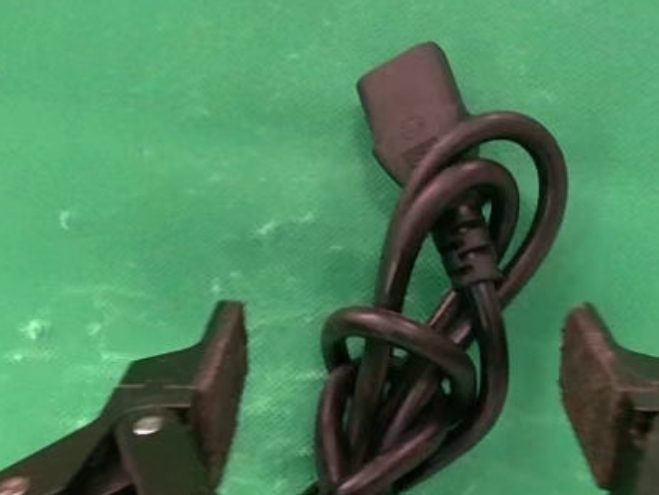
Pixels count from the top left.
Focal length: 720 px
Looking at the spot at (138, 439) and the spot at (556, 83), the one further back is the spot at (556, 83).
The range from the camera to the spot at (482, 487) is 17.8 centimetres.
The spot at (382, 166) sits 16.7 centimetres from the camera.
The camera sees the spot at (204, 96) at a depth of 18.7 centimetres.
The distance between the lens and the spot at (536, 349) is 17.7 centimetres.
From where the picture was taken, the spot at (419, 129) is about 16.1 centimetres away.
